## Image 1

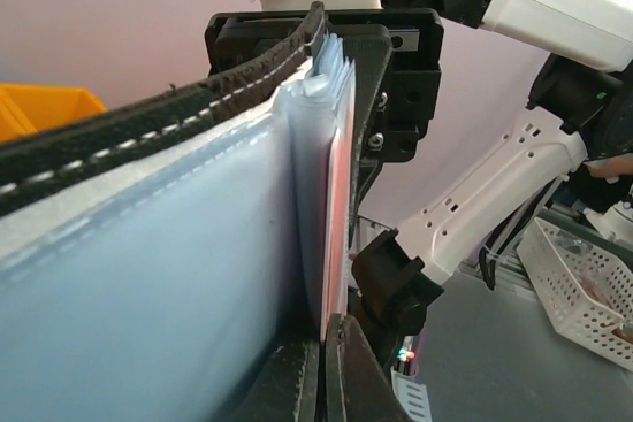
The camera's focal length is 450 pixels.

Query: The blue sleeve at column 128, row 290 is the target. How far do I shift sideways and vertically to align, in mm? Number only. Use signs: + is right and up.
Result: [-22, 38]
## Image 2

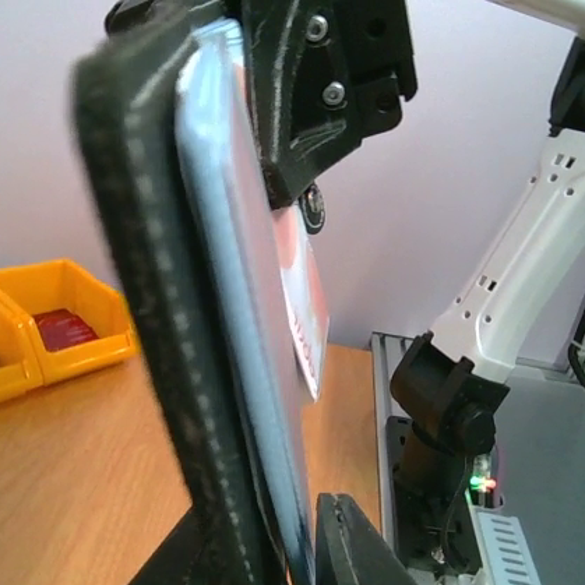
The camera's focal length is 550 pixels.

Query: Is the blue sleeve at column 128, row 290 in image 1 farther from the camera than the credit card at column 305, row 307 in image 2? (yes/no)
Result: no
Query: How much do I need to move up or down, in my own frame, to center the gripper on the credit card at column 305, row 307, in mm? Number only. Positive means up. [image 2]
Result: 10
